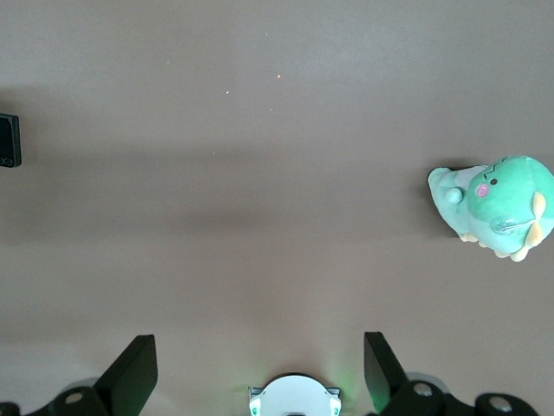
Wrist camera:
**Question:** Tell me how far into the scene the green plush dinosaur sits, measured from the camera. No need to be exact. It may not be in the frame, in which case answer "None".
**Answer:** Estimated at 42 centimeters.

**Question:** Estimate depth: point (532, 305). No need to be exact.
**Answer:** 64 centimeters from the camera.

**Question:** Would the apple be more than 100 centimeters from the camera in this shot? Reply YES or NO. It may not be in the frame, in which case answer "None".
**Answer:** None

